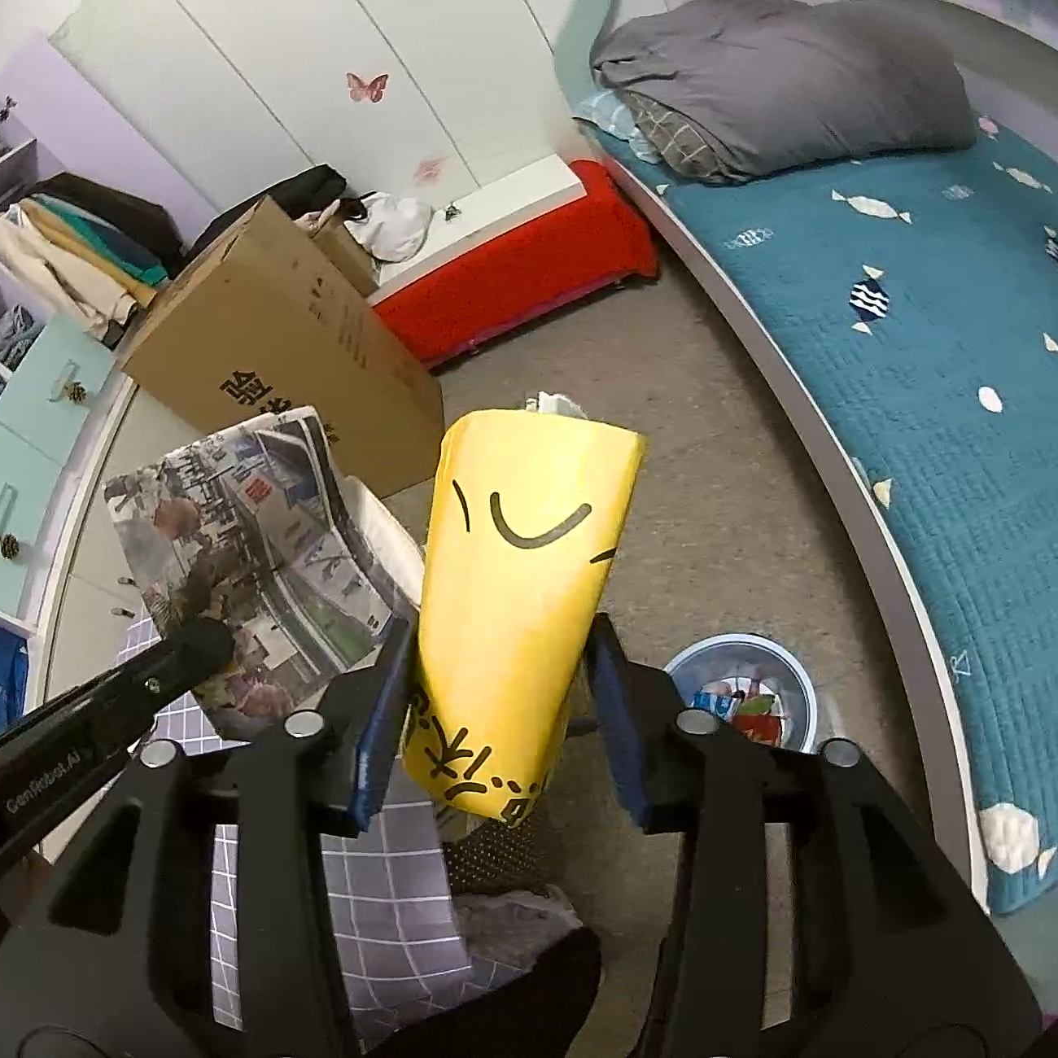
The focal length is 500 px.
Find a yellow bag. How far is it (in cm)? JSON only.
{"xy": [531, 494], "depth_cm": 10.1}
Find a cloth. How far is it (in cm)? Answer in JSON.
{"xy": [115, 303], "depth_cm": 93.1}
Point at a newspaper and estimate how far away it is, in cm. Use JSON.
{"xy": [238, 526], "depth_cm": 16.7}
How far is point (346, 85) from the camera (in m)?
1.017
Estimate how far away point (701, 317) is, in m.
1.236
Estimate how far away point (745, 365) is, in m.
1.107
